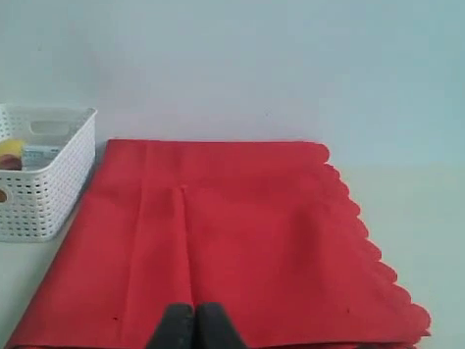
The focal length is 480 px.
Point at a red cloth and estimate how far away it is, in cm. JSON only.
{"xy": [224, 242], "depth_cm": 50.4}
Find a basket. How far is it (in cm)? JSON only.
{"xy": [12, 179], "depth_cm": 48.5}
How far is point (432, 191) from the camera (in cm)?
63.6
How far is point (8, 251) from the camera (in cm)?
51.3
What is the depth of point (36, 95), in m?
0.667
